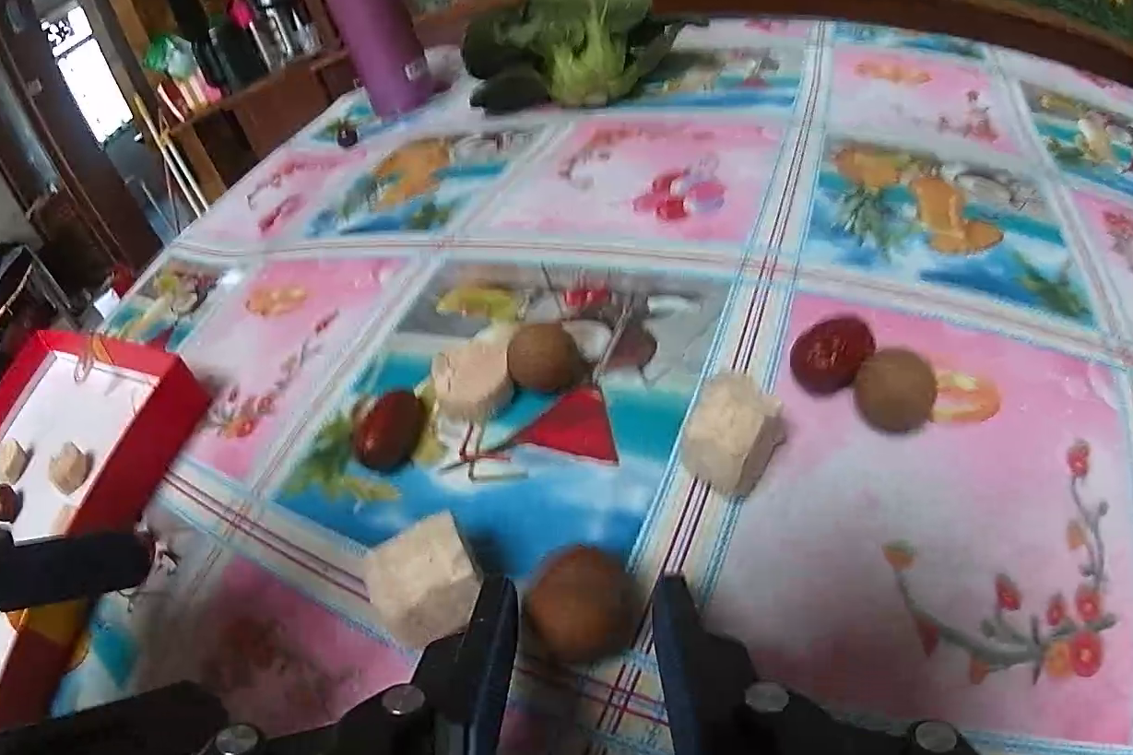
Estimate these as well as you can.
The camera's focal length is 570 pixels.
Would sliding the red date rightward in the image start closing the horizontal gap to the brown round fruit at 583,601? yes
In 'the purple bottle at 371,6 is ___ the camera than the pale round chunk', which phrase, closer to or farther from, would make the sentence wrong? closer to
